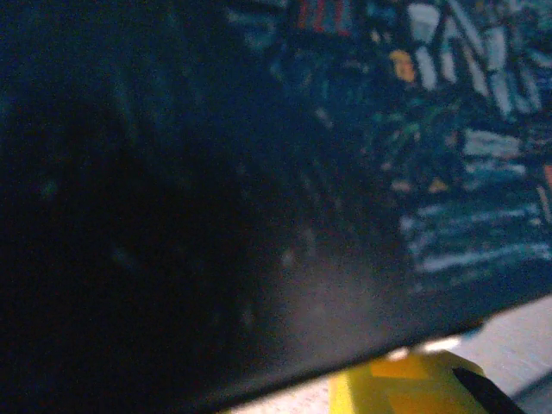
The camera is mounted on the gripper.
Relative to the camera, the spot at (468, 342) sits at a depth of 32.4 centimetres.
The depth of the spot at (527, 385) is 41.2 centimetres.
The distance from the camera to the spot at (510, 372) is 38.2 centimetres.
